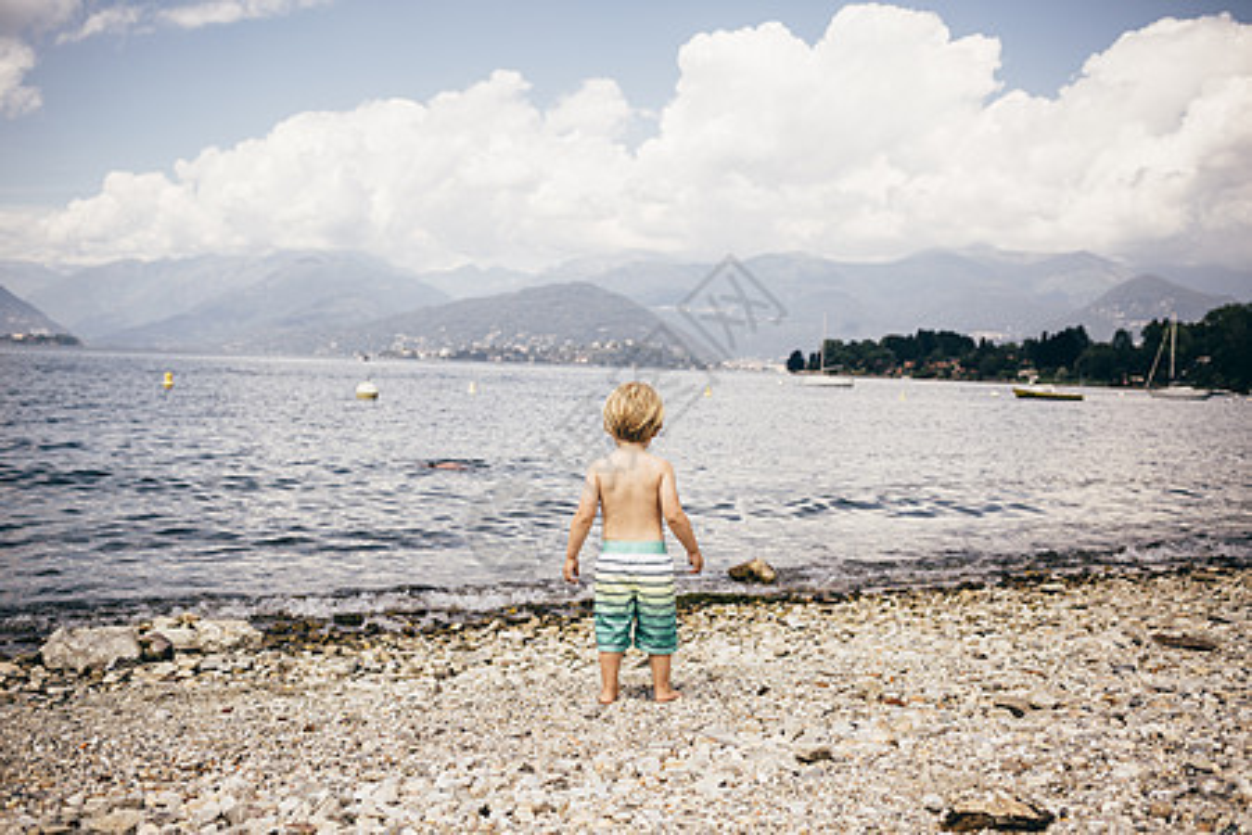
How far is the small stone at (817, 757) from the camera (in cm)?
617.2
